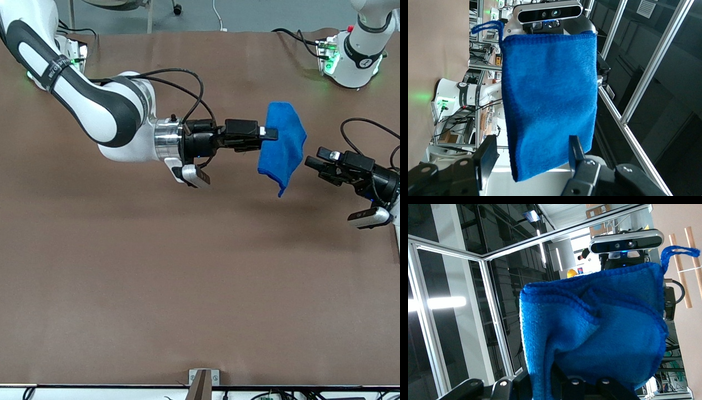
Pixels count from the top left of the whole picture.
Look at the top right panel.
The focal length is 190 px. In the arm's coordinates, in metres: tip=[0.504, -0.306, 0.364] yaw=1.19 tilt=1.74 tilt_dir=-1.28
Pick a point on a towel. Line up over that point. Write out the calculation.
Towel: pixel (550, 101)
Going straight down, the gripper lands at: (519, 151)
Error right in the image: about 0.020 m
Error up in the image: about -0.038 m (as if seen from straight overhead; perspective puts the point's pixel above the landing spot)
Image right, in the arm's axes = (cos(yaw), sin(yaw)) = (cos(1.19), sin(1.19)) = (0.372, 0.928)
Image up, in the arm's axes = (-sin(yaw), cos(yaw)) = (-0.928, 0.372)
Move = error right * image right + error up * image up = 0.020 * (0.372, 0.928) + (-0.038) * (-0.928, 0.372) = (0.043, 0.004) m
Goal = tip + move = (0.504, -0.306) + (0.043, 0.004) = (0.547, -0.302) m
Distance to move = sqrt(0.043^2 + 0.004^2) = 0.043 m
Lined up before moving (within 0.02 m)? 0.043 >= 0.02, so no
